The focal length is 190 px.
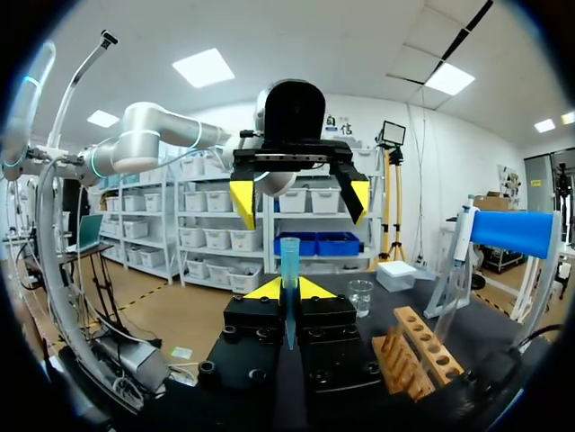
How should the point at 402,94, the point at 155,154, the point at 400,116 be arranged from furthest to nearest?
the point at 400,116, the point at 402,94, the point at 155,154

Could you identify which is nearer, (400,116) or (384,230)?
(384,230)

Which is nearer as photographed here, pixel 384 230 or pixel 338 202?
pixel 384 230

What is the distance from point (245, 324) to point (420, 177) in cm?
287.8

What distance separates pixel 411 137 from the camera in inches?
87.71

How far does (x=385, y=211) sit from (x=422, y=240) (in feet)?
3.892

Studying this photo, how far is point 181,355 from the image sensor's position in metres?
0.871

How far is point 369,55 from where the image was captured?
1405 mm

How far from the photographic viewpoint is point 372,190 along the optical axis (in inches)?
83.18

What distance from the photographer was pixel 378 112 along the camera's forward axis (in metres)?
2.275

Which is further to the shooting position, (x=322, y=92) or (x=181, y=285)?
(x=322, y=92)

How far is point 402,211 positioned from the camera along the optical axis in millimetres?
2251

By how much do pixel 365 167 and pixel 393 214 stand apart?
855 mm

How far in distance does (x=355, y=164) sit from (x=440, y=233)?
5.866 ft

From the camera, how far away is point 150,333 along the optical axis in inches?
38.70

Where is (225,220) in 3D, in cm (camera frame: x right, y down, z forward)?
(-89.5, 13.6, 245.2)

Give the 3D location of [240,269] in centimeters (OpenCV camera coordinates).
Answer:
(-57.9, 67.5, 202.5)

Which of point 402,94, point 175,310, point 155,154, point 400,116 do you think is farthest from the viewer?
point 400,116

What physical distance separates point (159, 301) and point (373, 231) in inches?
104.03

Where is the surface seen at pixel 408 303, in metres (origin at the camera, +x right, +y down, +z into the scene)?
(0.332, 0.266, 0.416)

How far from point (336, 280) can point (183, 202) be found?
2374mm

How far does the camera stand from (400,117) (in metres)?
2.242

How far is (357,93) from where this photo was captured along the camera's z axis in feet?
7.324
